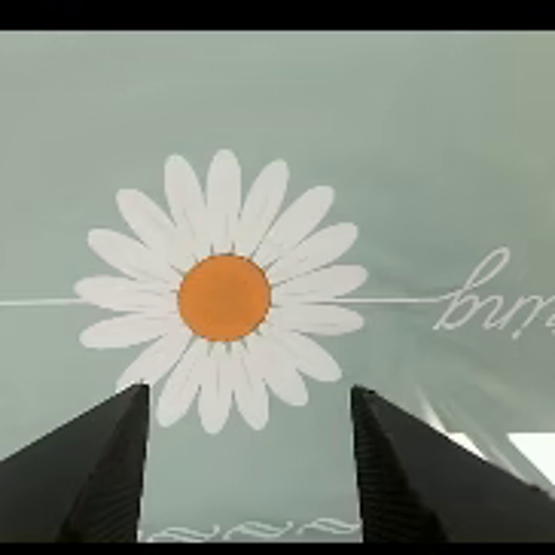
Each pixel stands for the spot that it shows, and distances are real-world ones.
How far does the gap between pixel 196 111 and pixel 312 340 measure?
0.359ft

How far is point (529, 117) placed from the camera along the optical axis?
305 mm

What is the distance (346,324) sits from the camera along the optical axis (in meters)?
0.32

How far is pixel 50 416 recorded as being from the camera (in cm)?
30.9

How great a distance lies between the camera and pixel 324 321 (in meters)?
0.32

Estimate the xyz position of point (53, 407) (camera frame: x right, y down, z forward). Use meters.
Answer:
(-0.095, 0.055, 0.307)

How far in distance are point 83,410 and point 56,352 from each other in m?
0.03

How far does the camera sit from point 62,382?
305mm

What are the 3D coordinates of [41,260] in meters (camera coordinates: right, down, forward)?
(-0.093, -0.007, 0.287)

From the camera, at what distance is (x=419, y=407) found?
1.118 ft

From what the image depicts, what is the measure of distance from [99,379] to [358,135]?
0.484 feet

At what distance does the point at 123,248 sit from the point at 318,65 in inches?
4.10

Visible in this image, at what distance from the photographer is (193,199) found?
29.1 cm

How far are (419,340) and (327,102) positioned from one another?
114mm

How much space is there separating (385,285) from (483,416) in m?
0.09

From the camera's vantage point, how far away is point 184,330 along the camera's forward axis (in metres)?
0.31

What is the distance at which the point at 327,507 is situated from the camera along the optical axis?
0.35 m

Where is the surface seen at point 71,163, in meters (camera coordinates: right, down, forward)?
(-0.078, -0.043, 0.278)
